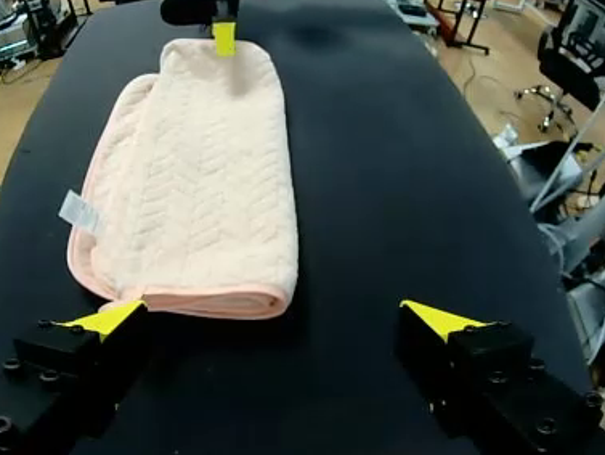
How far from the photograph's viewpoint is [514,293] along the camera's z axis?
31.3 cm

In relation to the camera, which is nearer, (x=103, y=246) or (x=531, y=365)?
(x=531, y=365)

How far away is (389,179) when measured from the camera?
1.218 ft

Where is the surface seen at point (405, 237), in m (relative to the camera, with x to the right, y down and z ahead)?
(0.104, 0.012, 0.336)

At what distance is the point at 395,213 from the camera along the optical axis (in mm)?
349

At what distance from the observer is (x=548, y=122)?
4.956 ft

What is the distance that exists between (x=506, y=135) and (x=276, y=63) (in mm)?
1473

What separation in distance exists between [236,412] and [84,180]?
293 millimetres

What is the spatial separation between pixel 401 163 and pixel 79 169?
0.383 metres

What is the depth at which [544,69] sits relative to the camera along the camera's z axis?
4.285 ft

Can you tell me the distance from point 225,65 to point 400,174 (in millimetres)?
247

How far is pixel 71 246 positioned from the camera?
0.272 metres

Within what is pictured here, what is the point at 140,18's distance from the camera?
1.716 ft

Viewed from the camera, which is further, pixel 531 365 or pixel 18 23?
pixel 18 23

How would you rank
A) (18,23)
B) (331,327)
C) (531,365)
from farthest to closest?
1. (18,23)
2. (331,327)
3. (531,365)

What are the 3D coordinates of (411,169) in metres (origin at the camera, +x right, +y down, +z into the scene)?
(0.129, -0.064, 0.382)

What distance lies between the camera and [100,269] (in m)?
0.264

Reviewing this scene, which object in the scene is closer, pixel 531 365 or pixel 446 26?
pixel 531 365

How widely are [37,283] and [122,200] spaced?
0.424 ft

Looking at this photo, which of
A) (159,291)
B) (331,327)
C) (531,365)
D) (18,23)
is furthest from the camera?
(18,23)

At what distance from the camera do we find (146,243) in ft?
0.931

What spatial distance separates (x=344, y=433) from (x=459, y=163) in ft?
1.089

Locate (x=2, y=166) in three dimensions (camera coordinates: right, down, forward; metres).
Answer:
(-1.399, -0.229, 1.116)
